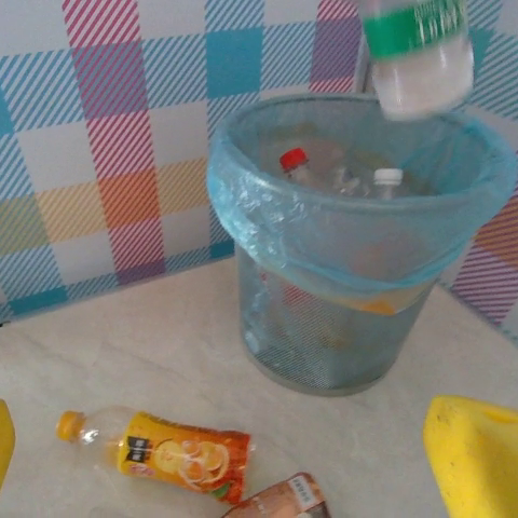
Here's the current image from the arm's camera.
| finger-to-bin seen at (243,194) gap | 27.7 centimeters |
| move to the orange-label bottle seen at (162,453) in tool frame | left 4.9 centimeters, down 27.1 centimeters, forward 21.2 centimeters |
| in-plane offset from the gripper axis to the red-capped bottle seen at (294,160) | right 9.4 centimeters, down 4.1 centimeters |
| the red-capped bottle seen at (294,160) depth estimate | 49.6 centimeters |
